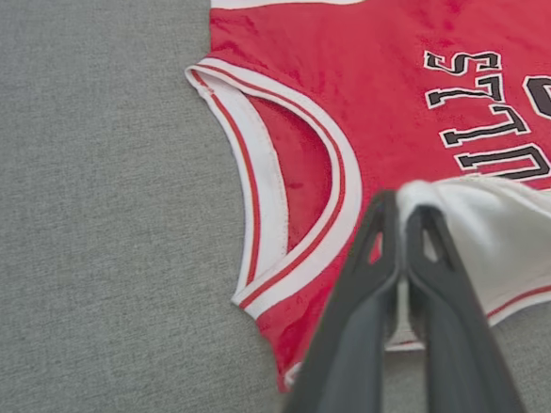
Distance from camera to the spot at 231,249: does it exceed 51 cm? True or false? False.
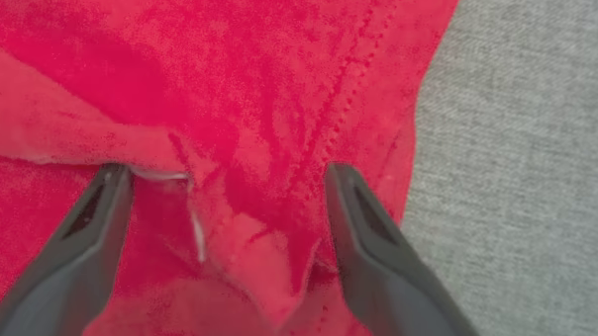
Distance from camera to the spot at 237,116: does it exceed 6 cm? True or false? True.
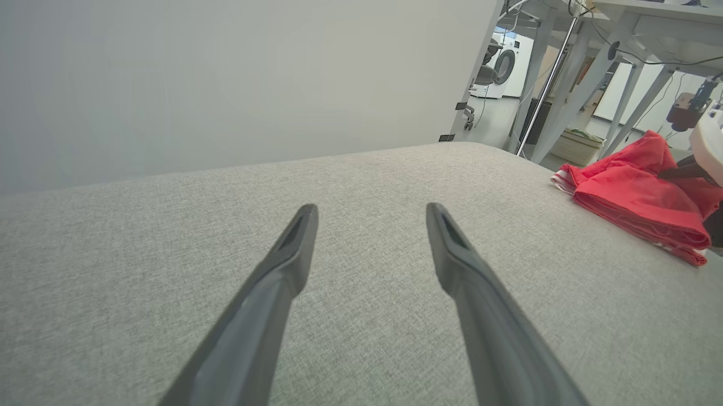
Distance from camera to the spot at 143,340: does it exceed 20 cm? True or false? False.
